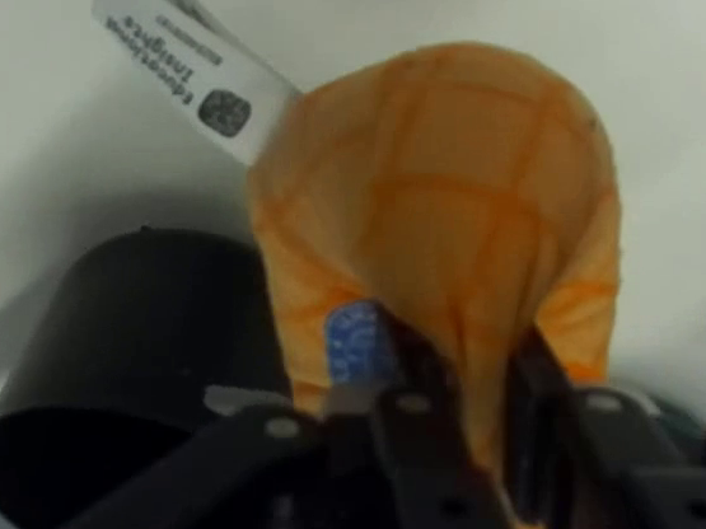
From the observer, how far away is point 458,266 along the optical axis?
0.138 m

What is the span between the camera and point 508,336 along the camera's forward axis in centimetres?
15.1

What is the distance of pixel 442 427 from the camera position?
0.125 meters

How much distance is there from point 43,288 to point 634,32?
231 millimetres

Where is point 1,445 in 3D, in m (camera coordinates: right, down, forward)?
(-0.114, 0.059, 0.297)

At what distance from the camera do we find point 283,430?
4.72 inches

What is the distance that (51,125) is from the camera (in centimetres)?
30.7

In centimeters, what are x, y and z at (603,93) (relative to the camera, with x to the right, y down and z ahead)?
(7.5, -5.2, 28.9)

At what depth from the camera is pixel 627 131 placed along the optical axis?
29.7cm

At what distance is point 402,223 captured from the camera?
0.139 meters

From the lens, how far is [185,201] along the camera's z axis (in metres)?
0.325

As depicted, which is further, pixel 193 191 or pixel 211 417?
pixel 193 191

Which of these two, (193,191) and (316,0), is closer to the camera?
(316,0)

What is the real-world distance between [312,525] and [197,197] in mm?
215

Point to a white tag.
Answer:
(190,61)

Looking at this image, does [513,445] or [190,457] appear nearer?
[190,457]

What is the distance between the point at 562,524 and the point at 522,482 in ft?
0.045
